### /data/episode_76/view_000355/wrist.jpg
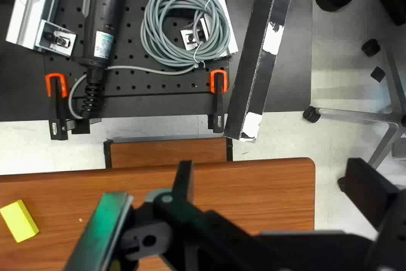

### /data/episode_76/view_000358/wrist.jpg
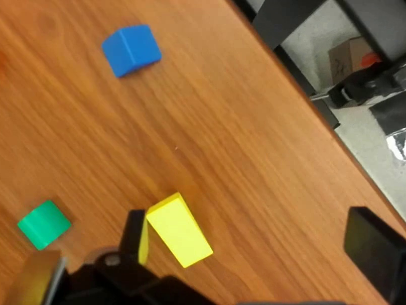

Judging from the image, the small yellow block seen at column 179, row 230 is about sixty millimetres long.
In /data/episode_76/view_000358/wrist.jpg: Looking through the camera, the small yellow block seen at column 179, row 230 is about two hundred ninety-nine millimetres away.
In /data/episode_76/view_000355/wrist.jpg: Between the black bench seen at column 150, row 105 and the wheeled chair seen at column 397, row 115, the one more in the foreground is the black bench.
